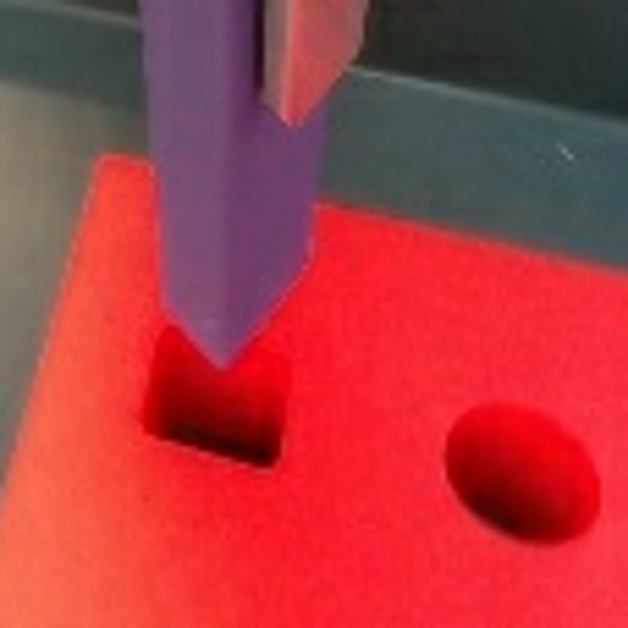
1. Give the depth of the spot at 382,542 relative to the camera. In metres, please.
0.209 metres.
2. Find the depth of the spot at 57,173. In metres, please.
0.294 metres.
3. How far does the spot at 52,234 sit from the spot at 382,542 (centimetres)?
14.3 centimetres.
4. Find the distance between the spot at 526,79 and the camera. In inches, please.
12.7 inches.
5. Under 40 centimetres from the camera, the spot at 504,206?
Yes.
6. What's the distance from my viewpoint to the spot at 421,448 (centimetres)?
21.9 centimetres.
